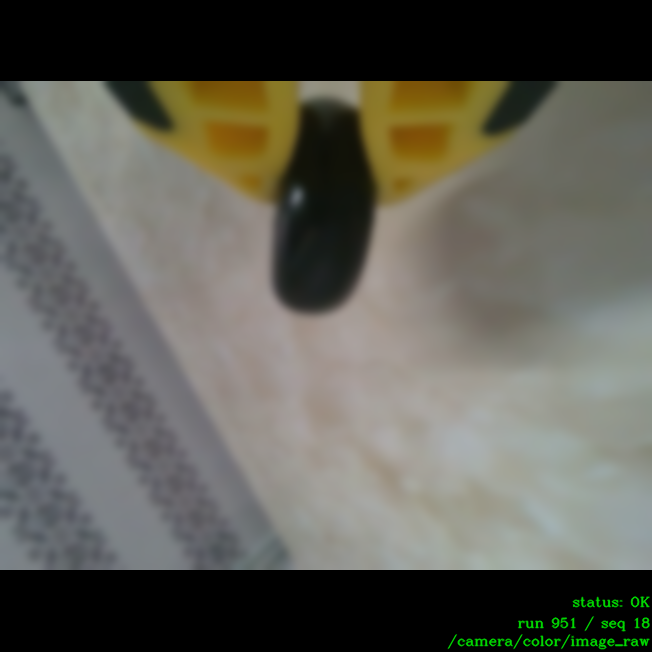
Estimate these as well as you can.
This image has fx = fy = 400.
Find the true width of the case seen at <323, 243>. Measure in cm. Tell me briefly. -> It measures about 2.0 cm.
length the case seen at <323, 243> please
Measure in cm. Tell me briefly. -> I'd say 4.2 cm.
